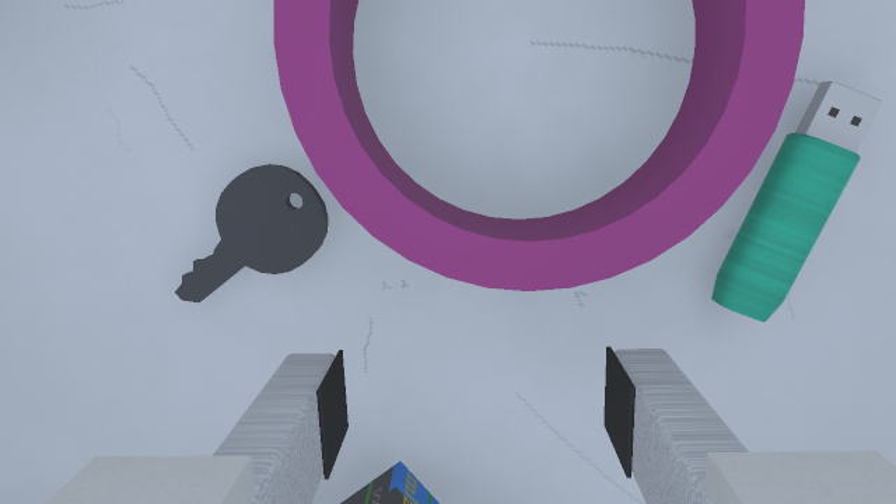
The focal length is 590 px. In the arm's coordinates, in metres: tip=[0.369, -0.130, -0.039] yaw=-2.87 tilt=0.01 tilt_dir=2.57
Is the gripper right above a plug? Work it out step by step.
Plug: pixel (794, 202)
Where the gripper would land: (472, 346)
Error right in the image ≈ 0.070 m
Error up in the image ≈ 0.035 m
Image right, in the arm's axes = (cos(yaw), sin(yaw)) = (cos(-2.87), sin(-2.87)) = (-0.963, -0.268)
Image up, in the arm's axes = (-sin(yaw), cos(yaw)) = (0.268, -0.963)
Move = error right × image right + error up × image up = 0.070 × (-0.963, -0.268) + 0.035 × (0.268, -0.963) = (-0.058, -0.052) m
New position = tip + move = (0.369, -0.130) + (-0.058, -0.052) = (0.311, -0.182) m
Length of the move = √((-0.058)² + (-0.052)²) = 0.078 m
Lined up (within 0.02 m)? 0.078 ≥ 0.02, so no
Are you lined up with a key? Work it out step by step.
Key: pixel (259, 228)
Where the gripper would land: (472, 346)
Error right in the image ≈ -0.049 m
Error up in the image ≈ 0.031 m
Image right, in the arm's axes = (cos(yaw), sin(yaw)) = (cos(-2.87), sin(-2.87)) = (-0.963, -0.268)
Image up, in the arm's axes = (-sin(yaw), cos(yaw)) = (0.268, -0.963)
Move = error right × image right + error up × image up = -0.049 × (-0.963, -0.268) + 0.031 × (0.268, -0.963) = (0.055, -0.017) m
New position = tip + move = (0.369, -0.130) + (0.055, -0.017) = (0.424, -0.147) m
Length of the move = √(0.055² + (-0.017)²) = 0.058 m
Lined up (within 0.02 m)? 0.058 ≥ 0.02, so no
